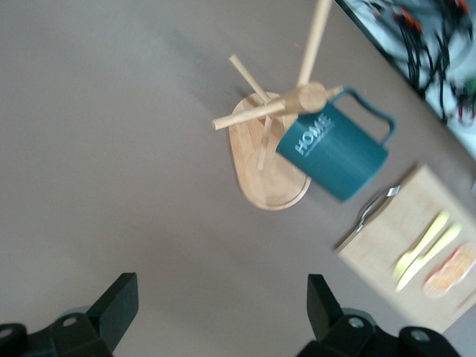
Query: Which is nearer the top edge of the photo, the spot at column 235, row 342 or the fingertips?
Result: the fingertips
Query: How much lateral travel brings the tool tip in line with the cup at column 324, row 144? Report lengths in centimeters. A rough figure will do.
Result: right: 10 cm
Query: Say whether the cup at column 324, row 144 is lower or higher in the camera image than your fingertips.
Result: higher
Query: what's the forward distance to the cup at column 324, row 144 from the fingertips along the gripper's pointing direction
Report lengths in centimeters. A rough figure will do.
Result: 14 cm
